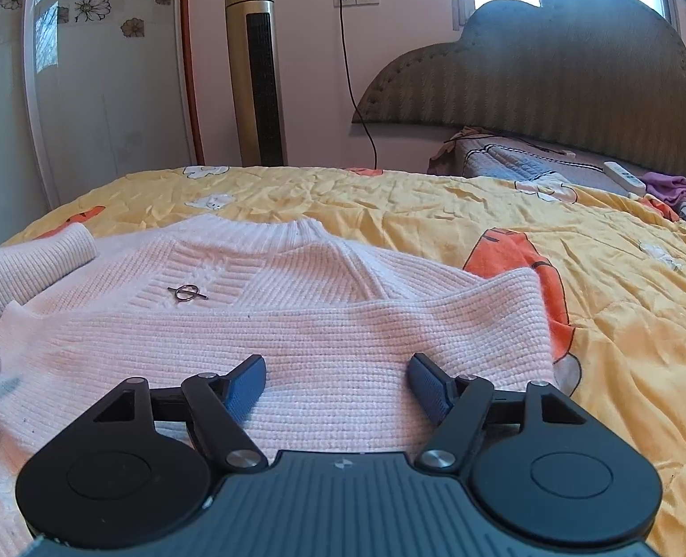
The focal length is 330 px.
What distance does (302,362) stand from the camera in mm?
165

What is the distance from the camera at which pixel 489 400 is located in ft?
0.263

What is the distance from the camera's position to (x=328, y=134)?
1.204 meters

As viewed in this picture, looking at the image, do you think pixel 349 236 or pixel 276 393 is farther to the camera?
pixel 349 236

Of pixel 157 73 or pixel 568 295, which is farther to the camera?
pixel 157 73

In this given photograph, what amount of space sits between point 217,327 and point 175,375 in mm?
42

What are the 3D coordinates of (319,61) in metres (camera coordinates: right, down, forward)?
(-0.088, -0.820, 1.060)

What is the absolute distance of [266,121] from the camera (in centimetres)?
79.5

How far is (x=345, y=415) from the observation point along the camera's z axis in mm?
136

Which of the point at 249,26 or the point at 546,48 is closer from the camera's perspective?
the point at 249,26

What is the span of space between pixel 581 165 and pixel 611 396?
0.895 meters

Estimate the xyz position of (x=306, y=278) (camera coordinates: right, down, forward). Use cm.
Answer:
(-2.5, 0.0, 22.8)

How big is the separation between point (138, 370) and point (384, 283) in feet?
0.517

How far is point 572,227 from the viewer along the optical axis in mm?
319

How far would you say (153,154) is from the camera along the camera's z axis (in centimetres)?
110.3

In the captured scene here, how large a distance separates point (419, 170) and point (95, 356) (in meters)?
1.212

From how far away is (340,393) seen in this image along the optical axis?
0.147 metres
